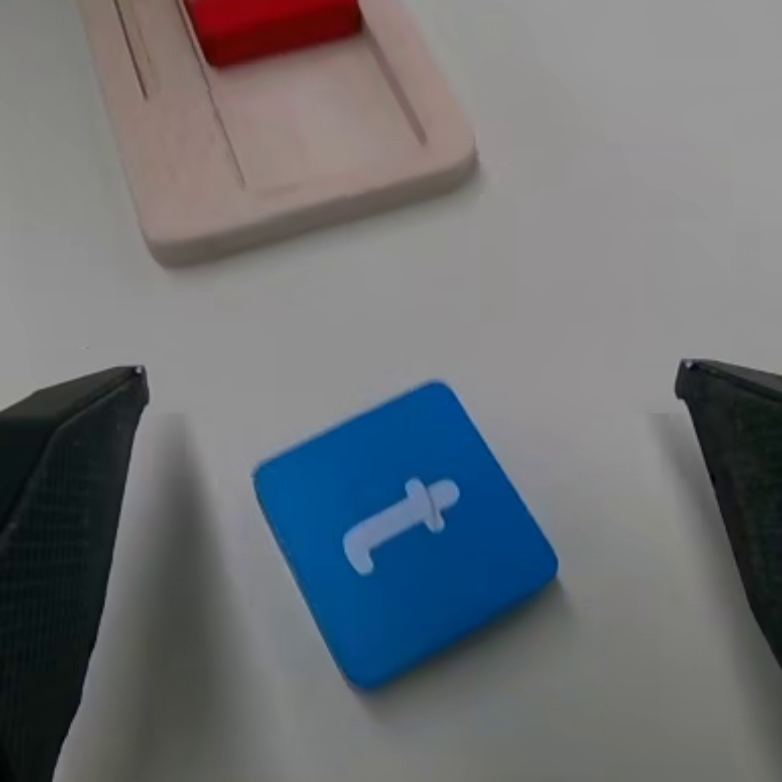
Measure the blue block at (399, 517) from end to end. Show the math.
Real size ~ 3.2 cm
Edge pixels: (351, 420), (460, 638)
Size in pixels = sqrt((460 - 351)**2 + (638 - 420)**2) = 244 px
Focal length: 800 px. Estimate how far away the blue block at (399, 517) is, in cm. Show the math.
Distance = focal length * real size / size in pixels = 800 * 3.2 / 244 = 10.5 cm
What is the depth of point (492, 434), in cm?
12.3
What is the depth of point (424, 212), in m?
0.146
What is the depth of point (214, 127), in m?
0.151
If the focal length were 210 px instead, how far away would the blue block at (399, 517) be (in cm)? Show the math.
Distance = focal length * real size / size in pixels = 210 * 3.2 / 244 = 2.8 cm
